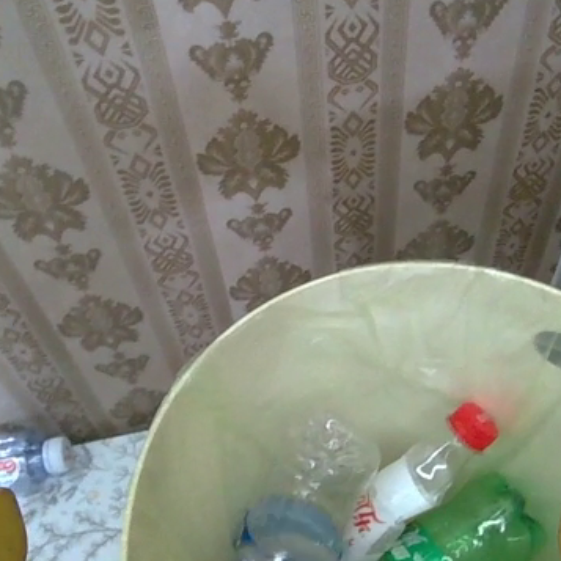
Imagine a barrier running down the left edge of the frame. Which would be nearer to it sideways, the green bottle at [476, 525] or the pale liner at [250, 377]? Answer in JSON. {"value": "the pale liner"}
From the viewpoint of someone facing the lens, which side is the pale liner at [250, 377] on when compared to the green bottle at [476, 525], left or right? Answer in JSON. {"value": "right"}
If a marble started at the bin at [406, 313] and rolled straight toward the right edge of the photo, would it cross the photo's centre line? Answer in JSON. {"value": "no"}
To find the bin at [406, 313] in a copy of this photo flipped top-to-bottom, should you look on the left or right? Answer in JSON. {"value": "right"}
